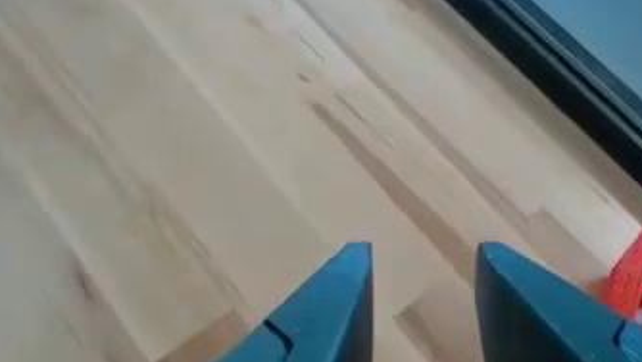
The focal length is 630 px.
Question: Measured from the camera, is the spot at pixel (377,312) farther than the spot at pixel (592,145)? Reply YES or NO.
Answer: NO

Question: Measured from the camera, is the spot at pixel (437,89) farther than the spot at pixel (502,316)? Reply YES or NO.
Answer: YES

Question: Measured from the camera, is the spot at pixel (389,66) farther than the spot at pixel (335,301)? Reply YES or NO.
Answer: YES

